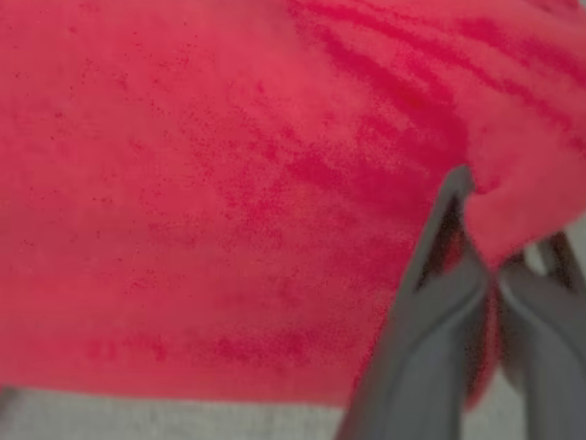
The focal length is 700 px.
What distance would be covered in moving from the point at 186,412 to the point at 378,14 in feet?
0.364

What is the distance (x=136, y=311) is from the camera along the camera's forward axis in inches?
7.40

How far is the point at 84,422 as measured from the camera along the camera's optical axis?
196mm

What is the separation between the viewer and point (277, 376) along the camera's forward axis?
0.602 feet

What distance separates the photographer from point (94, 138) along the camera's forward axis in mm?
183

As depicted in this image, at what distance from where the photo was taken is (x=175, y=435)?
0.191 m

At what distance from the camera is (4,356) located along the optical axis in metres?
0.196

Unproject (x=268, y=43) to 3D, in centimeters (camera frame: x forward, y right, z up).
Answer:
(16.3, -0.5, 4.1)

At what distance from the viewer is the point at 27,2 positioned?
0.591 ft

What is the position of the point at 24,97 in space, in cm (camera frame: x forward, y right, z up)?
(18.5, -6.2, 3.0)

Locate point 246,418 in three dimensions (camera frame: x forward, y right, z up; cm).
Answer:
(19.0, -1.0, -4.9)

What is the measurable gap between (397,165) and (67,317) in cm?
9.0

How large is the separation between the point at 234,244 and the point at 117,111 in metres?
0.042

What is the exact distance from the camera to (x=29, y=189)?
191 mm

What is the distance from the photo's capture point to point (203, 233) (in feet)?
0.601

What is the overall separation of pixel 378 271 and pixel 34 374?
0.088 m

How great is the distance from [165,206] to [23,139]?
0.037 meters
